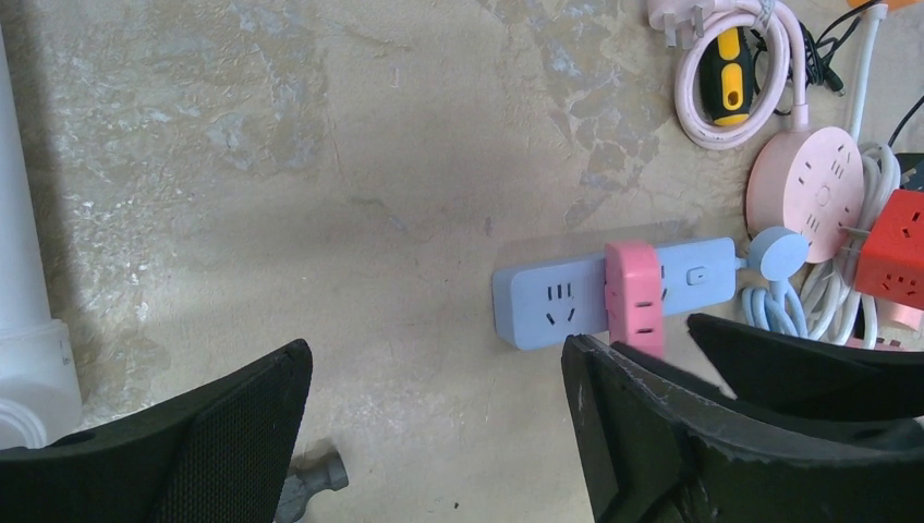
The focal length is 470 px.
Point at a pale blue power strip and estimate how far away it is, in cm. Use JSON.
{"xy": [549, 307], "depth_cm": 25.5}
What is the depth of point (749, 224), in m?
0.35
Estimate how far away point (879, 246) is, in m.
0.32
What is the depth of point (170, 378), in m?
0.21
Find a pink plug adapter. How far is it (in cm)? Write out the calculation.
Location: (633, 266)
Endpoints: (605, 301), (660, 299)
Apparent span = sqrt((660 - 605)^2 + (301 - 299)^2) = 55 px
Physical span: about 2.9 cm
Distance = focal length * physical span / apparent span = 470 * 2.9 / 55 = 24.8 cm
